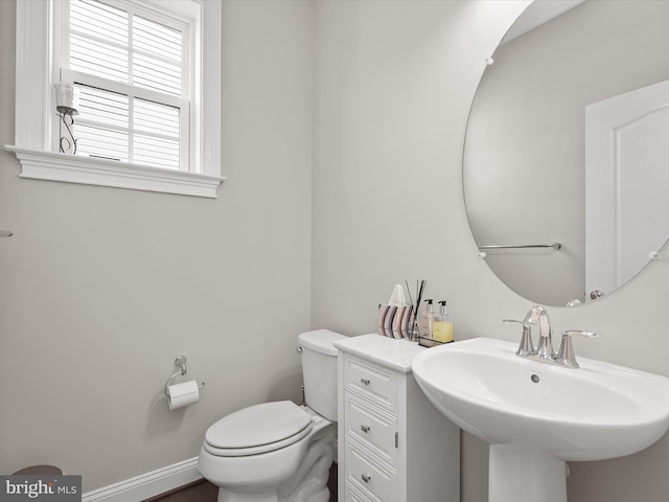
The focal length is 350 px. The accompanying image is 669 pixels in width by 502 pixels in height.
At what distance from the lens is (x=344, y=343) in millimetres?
1366

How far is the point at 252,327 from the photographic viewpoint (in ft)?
6.47

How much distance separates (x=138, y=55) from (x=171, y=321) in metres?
1.37

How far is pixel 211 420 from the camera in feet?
5.98

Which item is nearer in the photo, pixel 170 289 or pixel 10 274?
pixel 10 274

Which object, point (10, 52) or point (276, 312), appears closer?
point (10, 52)

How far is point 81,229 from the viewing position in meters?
1.50

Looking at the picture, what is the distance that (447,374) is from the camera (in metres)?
1.02

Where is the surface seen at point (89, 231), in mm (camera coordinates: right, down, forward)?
(-1076, -85, 1519)

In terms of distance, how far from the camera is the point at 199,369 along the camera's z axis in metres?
1.79

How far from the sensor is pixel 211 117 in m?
1.81

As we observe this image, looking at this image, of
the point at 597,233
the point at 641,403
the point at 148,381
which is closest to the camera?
the point at 641,403

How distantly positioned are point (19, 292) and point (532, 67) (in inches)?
81.5

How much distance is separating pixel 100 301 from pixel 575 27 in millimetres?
2038

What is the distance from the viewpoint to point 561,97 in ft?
3.48

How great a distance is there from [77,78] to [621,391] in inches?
91.1

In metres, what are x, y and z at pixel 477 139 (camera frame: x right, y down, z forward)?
(0.52, -0.41, 1.27)

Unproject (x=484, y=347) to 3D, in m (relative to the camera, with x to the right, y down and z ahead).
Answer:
(0.48, 0.31, 1.10)

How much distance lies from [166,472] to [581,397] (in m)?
1.79

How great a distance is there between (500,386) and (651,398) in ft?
1.13

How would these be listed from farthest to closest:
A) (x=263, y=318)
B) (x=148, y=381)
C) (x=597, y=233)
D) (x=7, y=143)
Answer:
(x=263, y=318), (x=148, y=381), (x=7, y=143), (x=597, y=233)

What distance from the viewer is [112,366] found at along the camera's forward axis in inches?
61.6

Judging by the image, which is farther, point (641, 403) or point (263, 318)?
point (263, 318)
